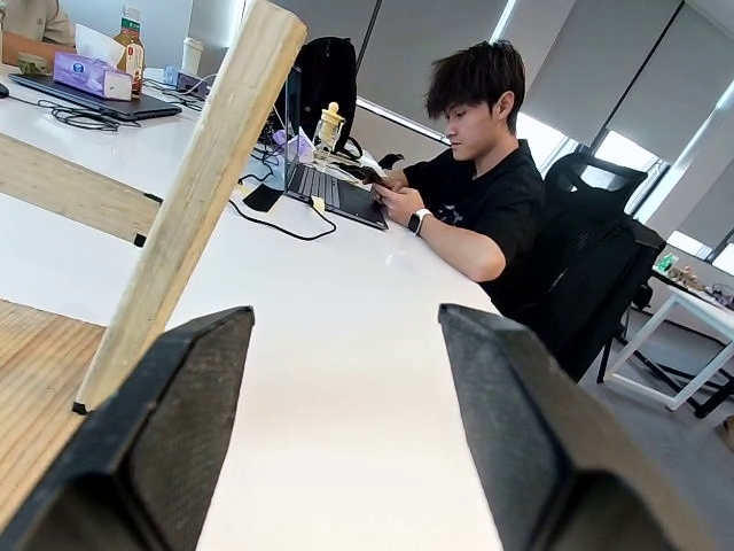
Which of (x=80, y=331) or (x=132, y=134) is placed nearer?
(x=80, y=331)

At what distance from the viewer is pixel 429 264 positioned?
0.629 meters

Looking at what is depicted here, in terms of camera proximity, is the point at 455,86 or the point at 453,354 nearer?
the point at 453,354

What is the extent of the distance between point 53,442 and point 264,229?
0.341 m

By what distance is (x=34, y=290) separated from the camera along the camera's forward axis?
0.797 feet

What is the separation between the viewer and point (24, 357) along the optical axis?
201mm

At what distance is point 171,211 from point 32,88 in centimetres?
71.8

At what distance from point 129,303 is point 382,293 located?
32.0 centimetres

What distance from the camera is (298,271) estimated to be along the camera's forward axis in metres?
0.412

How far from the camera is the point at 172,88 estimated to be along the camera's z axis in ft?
3.176

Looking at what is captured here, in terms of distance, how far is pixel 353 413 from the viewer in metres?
0.268

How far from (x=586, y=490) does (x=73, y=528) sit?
0.074 metres

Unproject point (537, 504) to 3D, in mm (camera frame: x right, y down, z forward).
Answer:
(30, 35, 58)

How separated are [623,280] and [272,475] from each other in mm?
1033

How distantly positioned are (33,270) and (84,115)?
0.464m

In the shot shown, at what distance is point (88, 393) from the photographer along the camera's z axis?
0.180 metres

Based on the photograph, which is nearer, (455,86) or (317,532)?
(317,532)

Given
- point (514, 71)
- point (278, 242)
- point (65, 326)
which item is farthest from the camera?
point (514, 71)

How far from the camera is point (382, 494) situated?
8.85 inches

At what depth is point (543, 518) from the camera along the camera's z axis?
5.6 cm

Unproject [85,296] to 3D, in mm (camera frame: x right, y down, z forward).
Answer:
(-200, 1, 257)

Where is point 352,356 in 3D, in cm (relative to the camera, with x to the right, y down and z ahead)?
(-0.5, 5.7, 32.3)

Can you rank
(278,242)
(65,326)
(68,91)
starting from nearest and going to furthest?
(65,326) → (278,242) → (68,91)
